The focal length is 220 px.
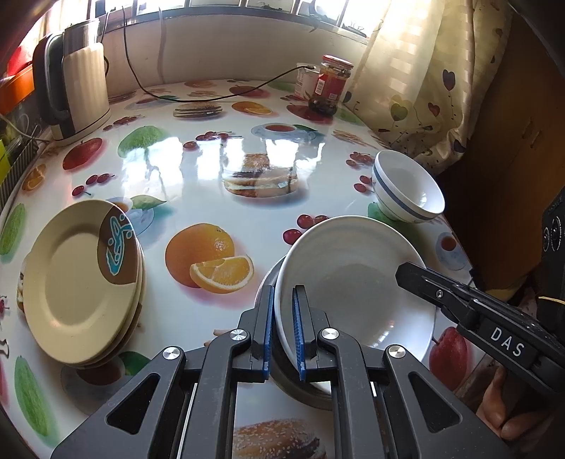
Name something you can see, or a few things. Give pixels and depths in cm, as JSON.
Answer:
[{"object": "table", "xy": [197, 169], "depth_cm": 24.1}]

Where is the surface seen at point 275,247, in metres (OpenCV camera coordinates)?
(-0.005, 0.010, 0.204)

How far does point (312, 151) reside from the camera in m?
0.312

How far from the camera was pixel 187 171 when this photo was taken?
236 millimetres

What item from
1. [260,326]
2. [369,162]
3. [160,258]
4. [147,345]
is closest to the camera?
[260,326]

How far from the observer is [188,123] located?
0.979 feet

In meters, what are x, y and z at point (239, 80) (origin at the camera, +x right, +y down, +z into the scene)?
(-0.110, -0.420, 0.466)

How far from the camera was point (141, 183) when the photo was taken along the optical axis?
213 millimetres

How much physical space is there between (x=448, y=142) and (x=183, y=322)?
28.96 inches

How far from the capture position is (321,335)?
0.251ft

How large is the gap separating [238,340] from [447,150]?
2.298 feet

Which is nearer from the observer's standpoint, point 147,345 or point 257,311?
point 257,311

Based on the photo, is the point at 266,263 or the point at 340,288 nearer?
the point at 340,288

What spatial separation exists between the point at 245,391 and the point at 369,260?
0.133m

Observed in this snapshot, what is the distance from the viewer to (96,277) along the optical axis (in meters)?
0.125

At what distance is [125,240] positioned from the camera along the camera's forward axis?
0.455ft

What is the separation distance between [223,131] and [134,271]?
25.3cm

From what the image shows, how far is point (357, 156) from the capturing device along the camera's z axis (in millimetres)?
336
